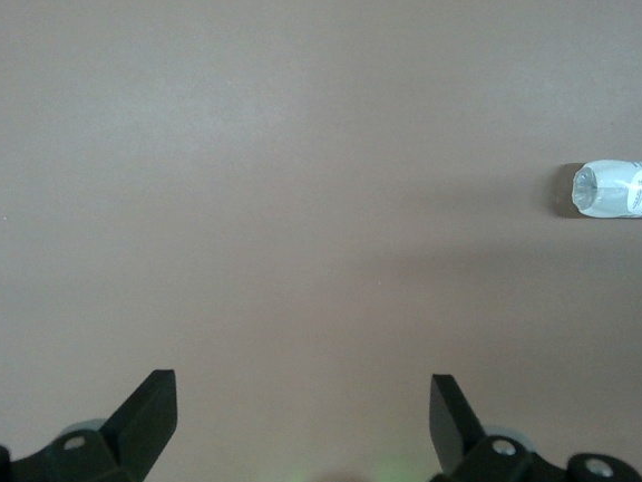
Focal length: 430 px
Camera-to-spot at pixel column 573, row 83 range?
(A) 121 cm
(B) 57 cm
B
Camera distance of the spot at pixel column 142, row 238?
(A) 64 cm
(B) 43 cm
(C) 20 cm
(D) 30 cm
A
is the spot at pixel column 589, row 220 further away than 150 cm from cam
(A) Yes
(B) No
B
